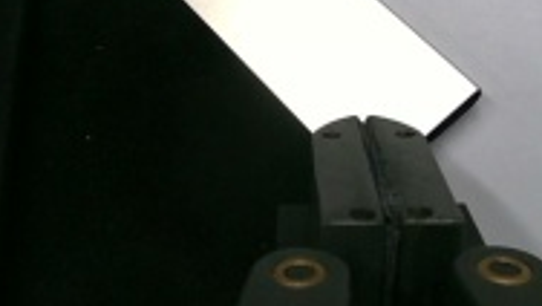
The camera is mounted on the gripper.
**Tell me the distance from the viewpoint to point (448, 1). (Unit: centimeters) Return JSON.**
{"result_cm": 12.4}

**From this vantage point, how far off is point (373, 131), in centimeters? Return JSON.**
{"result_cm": 10.2}

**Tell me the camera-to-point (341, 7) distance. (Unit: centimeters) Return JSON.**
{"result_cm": 12.5}

